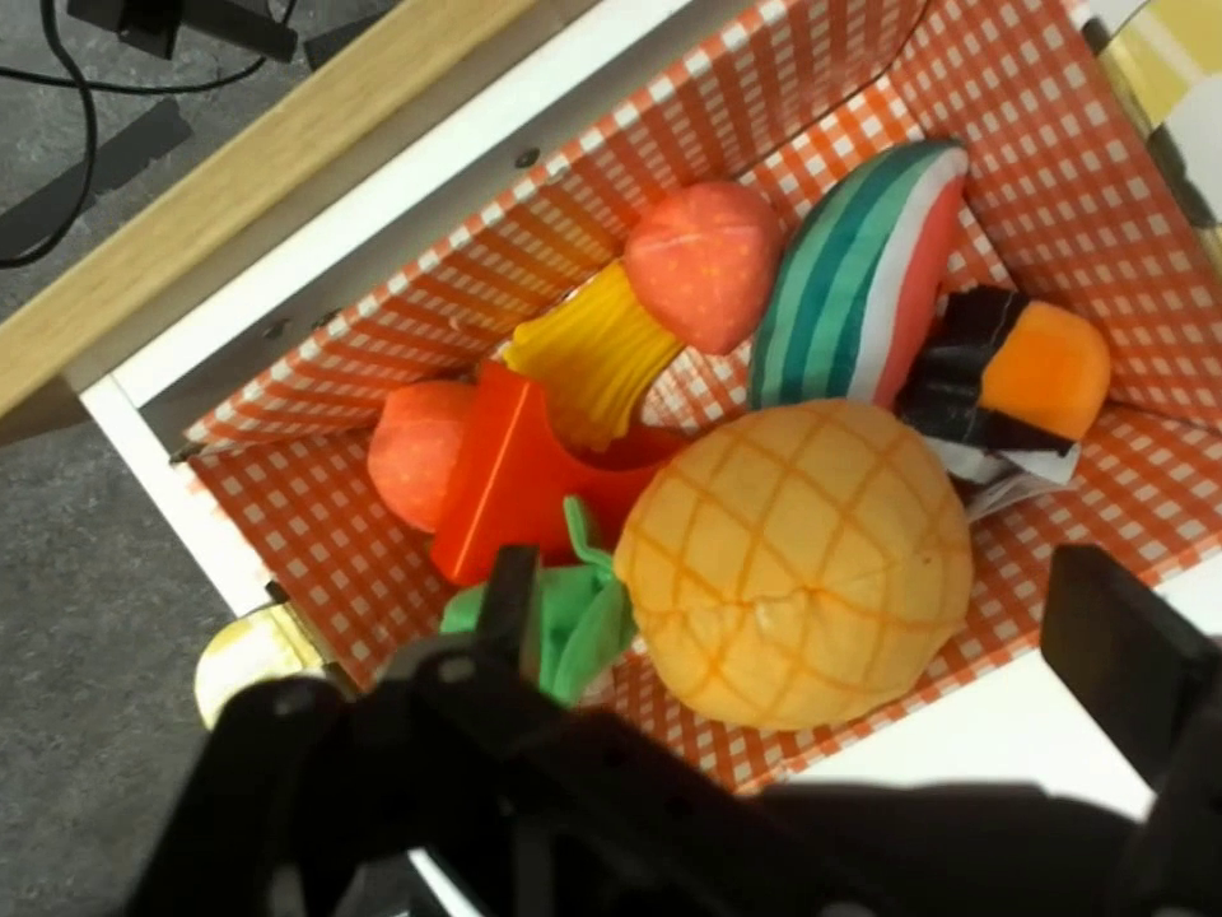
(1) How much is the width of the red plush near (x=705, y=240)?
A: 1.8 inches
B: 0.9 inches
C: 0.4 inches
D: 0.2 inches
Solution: A: 1.8 inches
